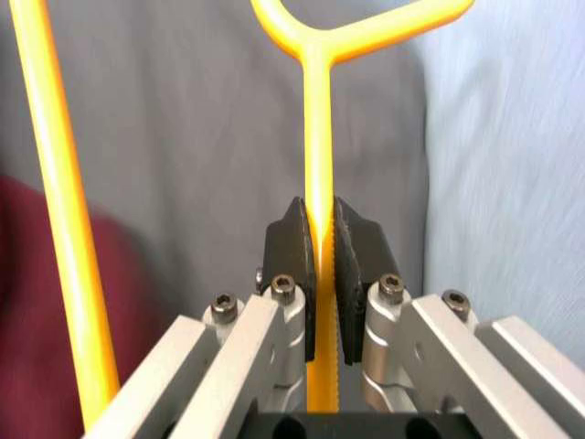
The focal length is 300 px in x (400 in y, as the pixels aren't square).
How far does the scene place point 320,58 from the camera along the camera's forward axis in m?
0.137

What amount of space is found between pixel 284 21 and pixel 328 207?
7.1 cm

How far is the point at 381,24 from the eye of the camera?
141mm

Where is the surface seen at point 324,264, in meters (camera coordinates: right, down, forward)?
(0.014, 0.014, 0.123)

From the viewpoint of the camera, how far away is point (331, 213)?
0.419 ft

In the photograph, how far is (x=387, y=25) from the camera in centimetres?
14.1

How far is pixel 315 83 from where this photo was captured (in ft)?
0.445

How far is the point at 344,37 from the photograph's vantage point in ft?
0.457

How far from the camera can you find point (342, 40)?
0.139 metres

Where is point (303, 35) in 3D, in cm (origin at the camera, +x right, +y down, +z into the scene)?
(0.7, -6.5, 13.9)

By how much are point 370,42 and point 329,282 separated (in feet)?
0.289

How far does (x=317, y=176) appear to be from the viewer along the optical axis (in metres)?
0.129
